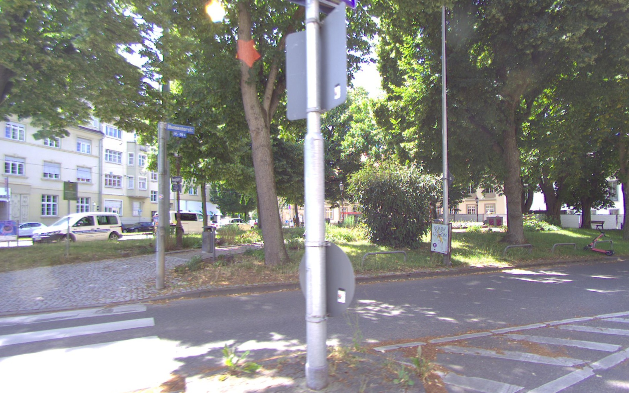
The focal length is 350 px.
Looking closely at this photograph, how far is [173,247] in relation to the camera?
1191cm

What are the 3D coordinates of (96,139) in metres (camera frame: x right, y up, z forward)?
(-27.30, 6.91, 44.56)

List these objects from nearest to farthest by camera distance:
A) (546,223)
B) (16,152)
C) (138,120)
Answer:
1. (138,120)
2. (546,223)
3. (16,152)

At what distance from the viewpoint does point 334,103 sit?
2683 mm

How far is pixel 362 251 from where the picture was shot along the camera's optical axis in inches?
384

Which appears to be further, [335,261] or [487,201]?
[487,201]

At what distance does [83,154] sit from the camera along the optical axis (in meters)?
42.8

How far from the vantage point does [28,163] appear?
37054 mm

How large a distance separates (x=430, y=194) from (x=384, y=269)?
15.0 ft

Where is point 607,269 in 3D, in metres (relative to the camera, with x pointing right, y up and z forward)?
(8.53, -2.05, 9.79)

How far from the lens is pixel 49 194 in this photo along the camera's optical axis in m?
39.1

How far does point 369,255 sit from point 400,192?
9.91ft

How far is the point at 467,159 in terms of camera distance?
59.2 ft

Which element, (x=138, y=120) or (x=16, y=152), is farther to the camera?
(x=16, y=152)

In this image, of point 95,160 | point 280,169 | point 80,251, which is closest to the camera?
point 80,251

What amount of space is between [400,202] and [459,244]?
336 centimetres

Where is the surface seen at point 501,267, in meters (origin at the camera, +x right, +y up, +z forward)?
(5.82, -2.13, 10.55)

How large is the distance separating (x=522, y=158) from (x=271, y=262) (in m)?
19.3

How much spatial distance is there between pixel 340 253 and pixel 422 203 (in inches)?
165

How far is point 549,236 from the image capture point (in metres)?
17.0

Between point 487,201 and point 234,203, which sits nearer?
point 487,201

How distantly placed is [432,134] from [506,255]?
5494 millimetres

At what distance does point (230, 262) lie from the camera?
8619 millimetres
